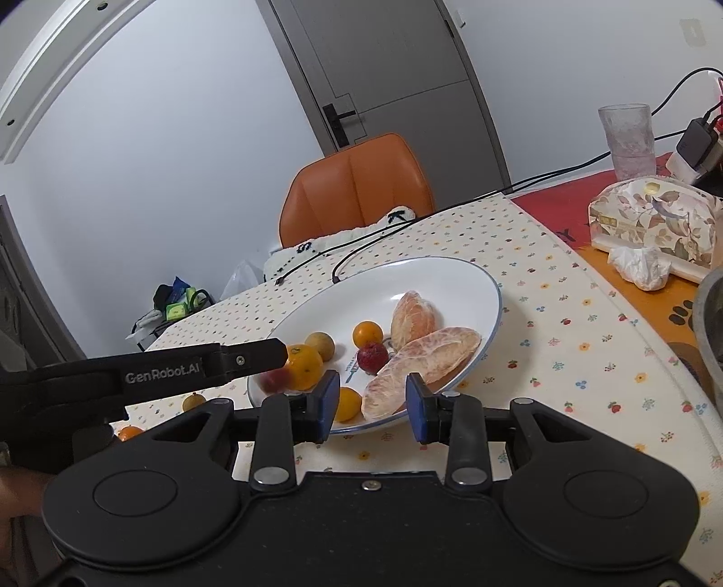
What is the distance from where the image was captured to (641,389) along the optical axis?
0.463ft

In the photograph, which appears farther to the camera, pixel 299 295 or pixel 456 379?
pixel 299 295

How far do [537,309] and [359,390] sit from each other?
6.00 inches

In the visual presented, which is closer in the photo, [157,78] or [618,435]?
[618,435]

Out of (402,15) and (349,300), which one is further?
(402,15)

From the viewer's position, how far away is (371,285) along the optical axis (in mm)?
335

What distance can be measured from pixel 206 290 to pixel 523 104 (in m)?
1.956

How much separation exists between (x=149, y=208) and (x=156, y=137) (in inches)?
17.07

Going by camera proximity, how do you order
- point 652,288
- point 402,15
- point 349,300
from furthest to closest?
point 402,15, point 349,300, point 652,288

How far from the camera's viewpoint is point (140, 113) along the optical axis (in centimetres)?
139.8

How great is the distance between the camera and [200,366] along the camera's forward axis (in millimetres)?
126

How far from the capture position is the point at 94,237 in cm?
171.3

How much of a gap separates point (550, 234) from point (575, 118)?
0.813 metres

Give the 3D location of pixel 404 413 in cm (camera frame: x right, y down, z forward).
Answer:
(1.7, 5.8, 16.4)

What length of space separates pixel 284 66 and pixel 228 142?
19.43 inches

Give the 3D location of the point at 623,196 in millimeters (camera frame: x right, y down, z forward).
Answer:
(219, -89, 224)

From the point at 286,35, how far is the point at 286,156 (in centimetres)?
66.8

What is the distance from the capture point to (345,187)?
0.915 metres

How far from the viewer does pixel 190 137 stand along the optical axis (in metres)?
1.504

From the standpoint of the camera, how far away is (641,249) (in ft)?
0.691

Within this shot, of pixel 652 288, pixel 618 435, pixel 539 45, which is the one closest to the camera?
pixel 618 435

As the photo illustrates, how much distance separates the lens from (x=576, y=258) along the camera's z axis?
27.2 centimetres

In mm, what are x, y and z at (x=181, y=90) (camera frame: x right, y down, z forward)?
(-1040, -1139, 1374)
